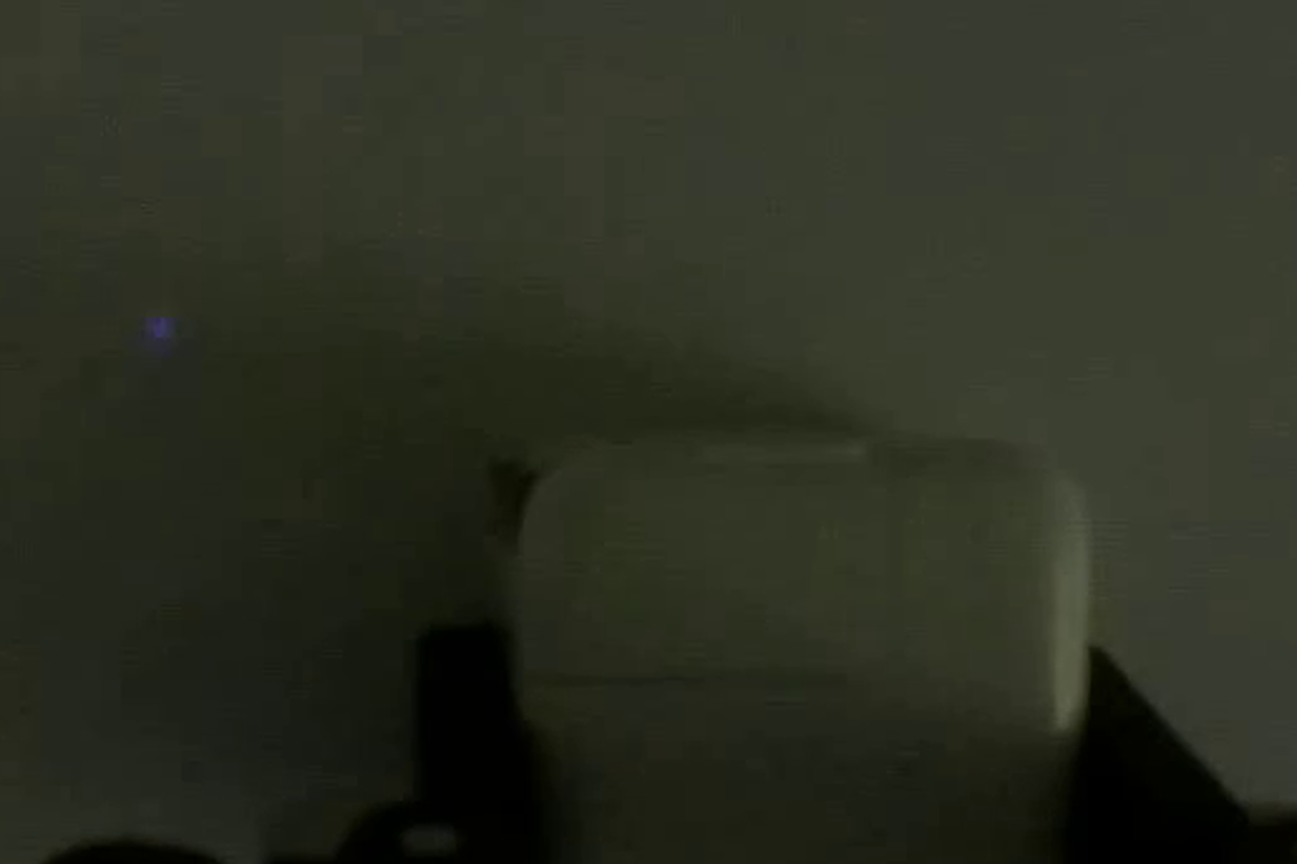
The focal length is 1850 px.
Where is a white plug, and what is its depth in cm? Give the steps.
Position in the image: (799, 610)
Endpoints: (522, 712), (1084, 712)
Size in pixels = 1084 − 522 = 562 px
Real size ≈ 4.4 cm
Distance = focal length × real size / size in pixels = 1850 × 4.4 / 562 = 14.5 cm
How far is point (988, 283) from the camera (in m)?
0.179
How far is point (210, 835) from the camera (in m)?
0.178
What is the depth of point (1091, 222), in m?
0.179
